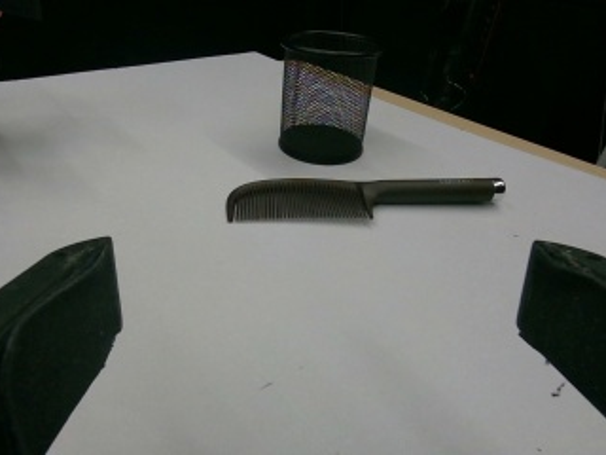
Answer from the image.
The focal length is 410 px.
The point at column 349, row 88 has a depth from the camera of 13.4 inches.
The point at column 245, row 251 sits 10.5 inches from the camera.
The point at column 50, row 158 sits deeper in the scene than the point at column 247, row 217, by 2.0 inches.
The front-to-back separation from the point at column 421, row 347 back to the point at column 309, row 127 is 5.7 inches.
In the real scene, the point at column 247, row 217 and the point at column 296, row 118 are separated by 4.5 inches, point to point.
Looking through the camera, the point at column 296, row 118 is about 14.2 inches away.
